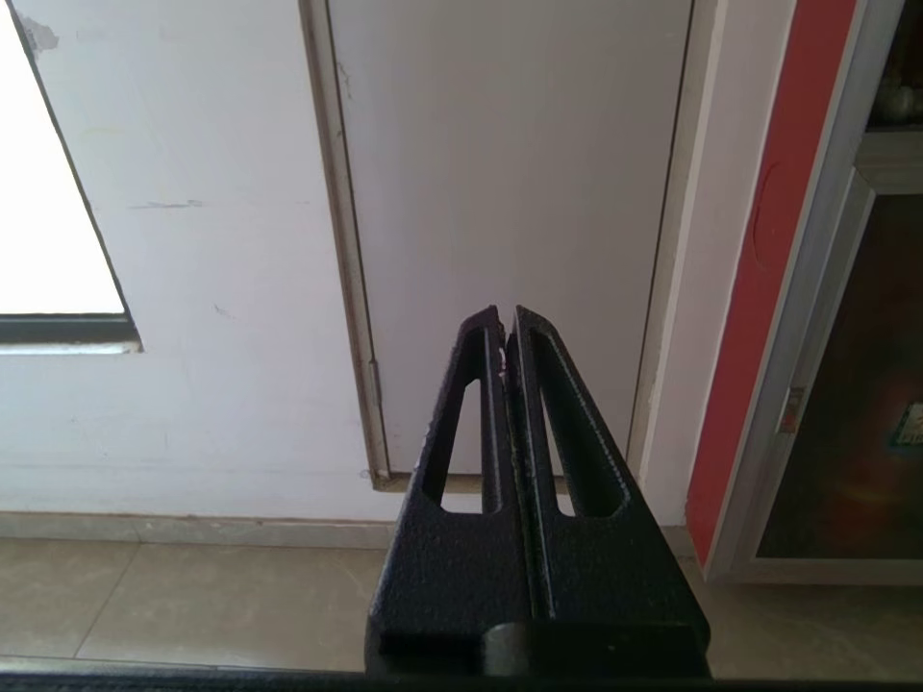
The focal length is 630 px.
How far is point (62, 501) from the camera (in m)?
1.511
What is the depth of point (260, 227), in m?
1.062
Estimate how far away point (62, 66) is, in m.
0.943
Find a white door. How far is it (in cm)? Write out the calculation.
Location: (507, 191)
Edge pixels: (358, 235), (657, 235)
Size in the image = 657 - 358 = 299 px
Actual size ≈ 50.5 cm
Distance from the camera = focal length × actual size / size in the image = 630 × 50.5 / 299 = 106.4 cm
